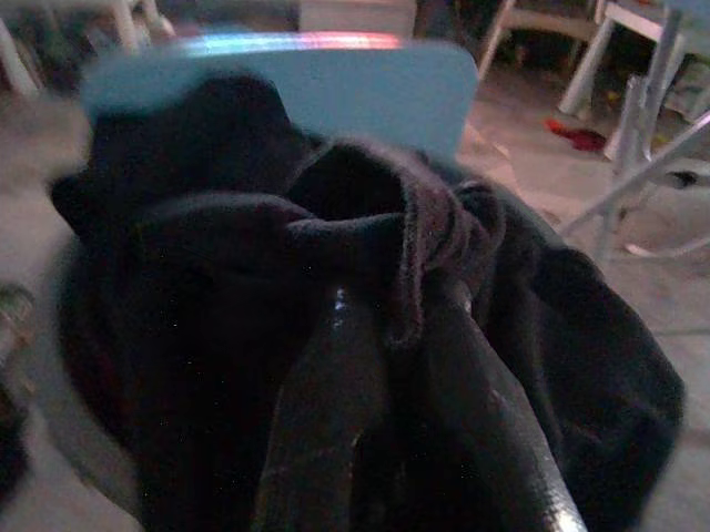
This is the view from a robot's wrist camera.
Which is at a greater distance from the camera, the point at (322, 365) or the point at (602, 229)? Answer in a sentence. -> That's the point at (602, 229).
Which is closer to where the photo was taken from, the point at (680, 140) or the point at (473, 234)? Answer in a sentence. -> I'd say the point at (473, 234).
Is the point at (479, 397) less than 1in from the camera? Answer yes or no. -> No
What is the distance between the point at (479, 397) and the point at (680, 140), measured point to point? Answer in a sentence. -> It comes to 27.1in.
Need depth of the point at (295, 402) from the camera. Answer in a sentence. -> The point at (295, 402) sits about 2.4in away.
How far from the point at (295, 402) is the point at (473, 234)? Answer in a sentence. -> It's about 2.0in.
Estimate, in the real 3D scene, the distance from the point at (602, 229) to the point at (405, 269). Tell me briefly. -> Looks like 32.4in.
